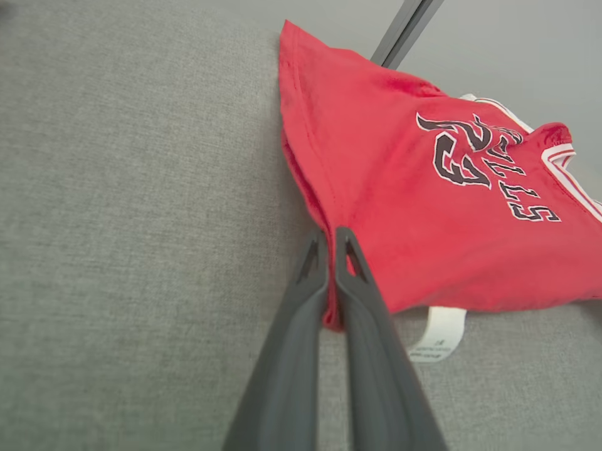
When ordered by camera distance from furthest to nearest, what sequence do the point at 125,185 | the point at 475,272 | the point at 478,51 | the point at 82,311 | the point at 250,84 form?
the point at 478,51 → the point at 250,84 → the point at 475,272 → the point at 125,185 → the point at 82,311

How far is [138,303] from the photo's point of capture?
13.0 cm

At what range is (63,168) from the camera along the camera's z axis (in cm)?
14.8

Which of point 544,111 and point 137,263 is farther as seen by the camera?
point 544,111

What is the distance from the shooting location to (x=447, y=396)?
0.500 feet

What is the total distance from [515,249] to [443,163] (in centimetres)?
8.8

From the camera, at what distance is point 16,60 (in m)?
0.171

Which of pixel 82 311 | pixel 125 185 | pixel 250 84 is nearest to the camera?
pixel 82 311

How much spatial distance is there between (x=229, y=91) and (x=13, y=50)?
116 mm

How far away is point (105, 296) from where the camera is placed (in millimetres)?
128

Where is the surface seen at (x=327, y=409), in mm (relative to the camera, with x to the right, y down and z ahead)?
(11, 79, 131)

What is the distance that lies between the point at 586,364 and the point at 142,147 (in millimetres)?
325

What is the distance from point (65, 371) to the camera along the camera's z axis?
0.114 metres

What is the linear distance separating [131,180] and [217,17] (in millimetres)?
203

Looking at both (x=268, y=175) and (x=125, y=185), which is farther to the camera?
(x=268, y=175)

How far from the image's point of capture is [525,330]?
0.190 meters

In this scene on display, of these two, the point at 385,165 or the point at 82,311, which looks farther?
the point at 385,165

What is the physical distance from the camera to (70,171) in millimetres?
148

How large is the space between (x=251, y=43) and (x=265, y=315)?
235mm

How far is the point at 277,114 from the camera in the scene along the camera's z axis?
0.711 feet

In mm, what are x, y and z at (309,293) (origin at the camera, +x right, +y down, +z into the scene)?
(2, 17, 77)

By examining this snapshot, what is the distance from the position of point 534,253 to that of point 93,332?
0.838 ft

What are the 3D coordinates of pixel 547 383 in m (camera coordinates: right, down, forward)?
(0.157, 0.102, 0.176)
